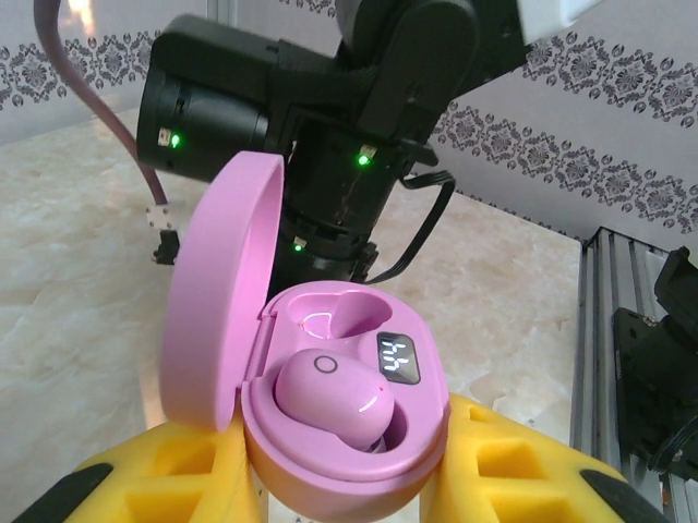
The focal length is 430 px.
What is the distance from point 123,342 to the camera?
343 mm

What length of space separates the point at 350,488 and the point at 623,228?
734 mm

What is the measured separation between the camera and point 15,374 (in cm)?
30.5

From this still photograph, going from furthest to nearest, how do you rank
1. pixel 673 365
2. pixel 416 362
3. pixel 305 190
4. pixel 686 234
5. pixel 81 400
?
pixel 686 234
pixel 673 365
pixel 81 400
pixel 305 190
pixel 416 362

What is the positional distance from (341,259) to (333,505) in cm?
17.3

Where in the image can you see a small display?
[398, 357]

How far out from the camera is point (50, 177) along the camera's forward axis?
0.498m

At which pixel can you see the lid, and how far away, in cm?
(218, 304), 5.8 cm

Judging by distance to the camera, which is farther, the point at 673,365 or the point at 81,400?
the point at 673,365

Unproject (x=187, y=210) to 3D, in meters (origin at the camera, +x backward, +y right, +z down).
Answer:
(-0.267, -0.097, -0.034)

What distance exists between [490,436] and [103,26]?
0.739 meters

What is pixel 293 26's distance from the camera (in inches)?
28.76

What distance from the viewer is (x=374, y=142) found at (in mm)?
198

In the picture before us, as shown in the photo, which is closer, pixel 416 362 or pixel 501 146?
pixel 416 362

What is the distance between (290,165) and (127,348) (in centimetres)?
22.2

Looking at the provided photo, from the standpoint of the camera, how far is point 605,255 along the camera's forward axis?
23.72 inches

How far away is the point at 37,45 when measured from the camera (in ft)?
1.755

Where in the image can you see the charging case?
(425, 430)

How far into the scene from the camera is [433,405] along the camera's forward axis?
0.079 metres

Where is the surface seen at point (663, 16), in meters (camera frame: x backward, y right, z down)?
(-0.517, 0.391, -0.302)
